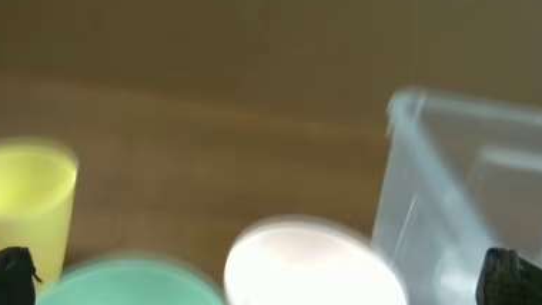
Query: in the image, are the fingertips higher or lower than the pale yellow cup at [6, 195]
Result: In the image, the fingertips appear lower than the pale yellow cup at [6, 195].
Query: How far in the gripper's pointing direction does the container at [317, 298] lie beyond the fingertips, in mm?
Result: 145mm ahead.
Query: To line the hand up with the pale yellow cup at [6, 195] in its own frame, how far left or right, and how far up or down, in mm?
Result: You'd move 177mm to the left and 126mm down.
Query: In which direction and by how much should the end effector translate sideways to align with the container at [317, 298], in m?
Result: Just about 0.039m to the right.
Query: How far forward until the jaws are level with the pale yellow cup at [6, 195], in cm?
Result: Looks like 19.1cm.
